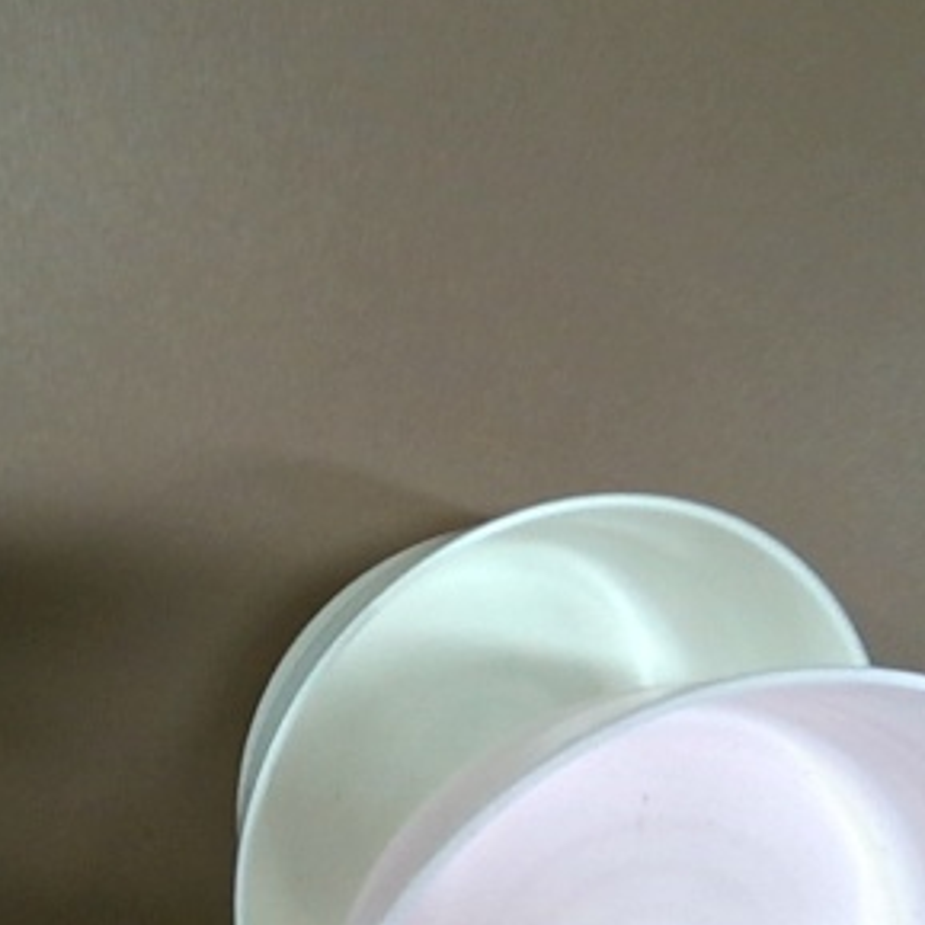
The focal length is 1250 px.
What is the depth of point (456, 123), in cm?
21.7
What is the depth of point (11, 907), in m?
0.218
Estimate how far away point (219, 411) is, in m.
0.213
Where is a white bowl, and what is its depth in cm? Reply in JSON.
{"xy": [478, 686], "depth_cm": 23.0}
